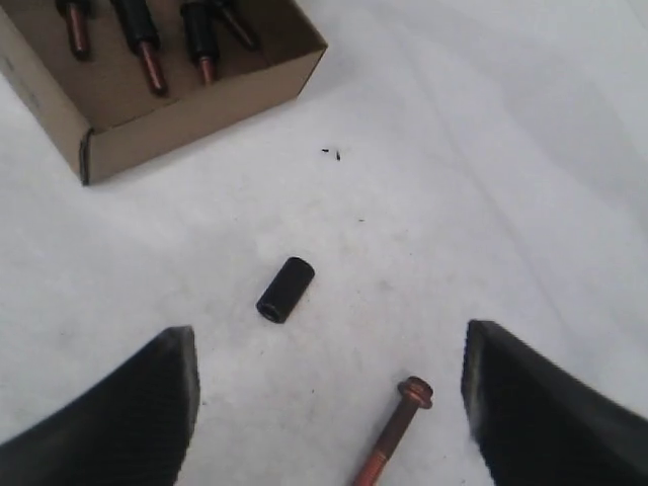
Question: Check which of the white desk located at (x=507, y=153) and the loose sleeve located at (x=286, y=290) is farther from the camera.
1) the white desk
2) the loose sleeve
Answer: 1

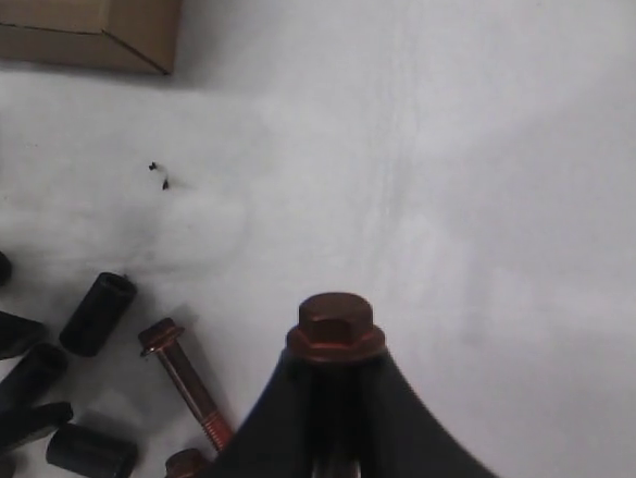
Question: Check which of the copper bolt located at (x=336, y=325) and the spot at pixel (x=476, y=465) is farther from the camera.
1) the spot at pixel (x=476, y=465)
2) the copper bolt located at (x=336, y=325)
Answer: 2

